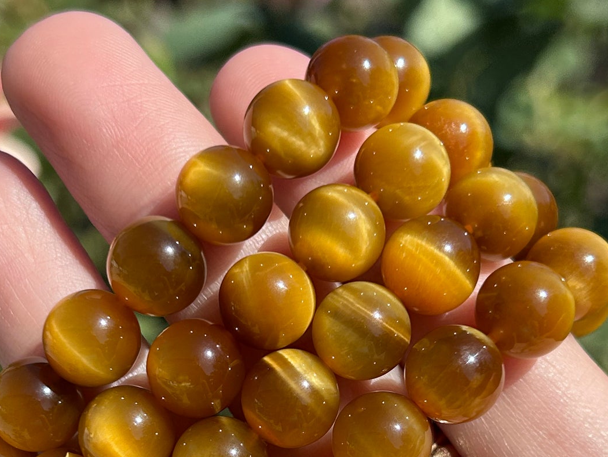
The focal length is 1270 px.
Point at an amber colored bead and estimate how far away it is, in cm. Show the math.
Location: (290, 398)
Edge pixels: (280, 351), (299, 447)
Size in the image = sqrt((299 - 280)^2 + (447 - 351)^2) = 98 px
Physical size: about 1.2 cm
Depth = focal length * physical size / size in the image = 1270 * 1.2 / 98 = 15.6 cm
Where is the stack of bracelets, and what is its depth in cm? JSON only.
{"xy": [242, 405], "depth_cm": 15.3}
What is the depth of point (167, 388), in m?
0.150
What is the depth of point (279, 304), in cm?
15.0
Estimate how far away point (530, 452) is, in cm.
16.1
